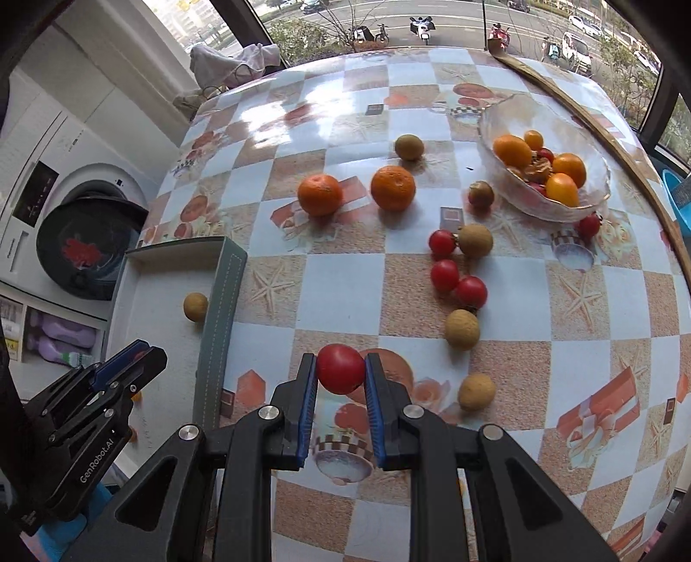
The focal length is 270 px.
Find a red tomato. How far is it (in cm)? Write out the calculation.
Position in the image: (339, 363)
Edge pixels: (315, 369), (365, 369)
Apparent span = 365 - 315 = 50 px
Actual span ≈ 2.1 cm
Distance from the camera = focal length * actual span / apparent span = 270 * 2.1 / 50 = 11.3 cm
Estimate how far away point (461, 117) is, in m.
0.219
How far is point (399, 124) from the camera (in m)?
0.238
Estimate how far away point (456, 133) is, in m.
0.215
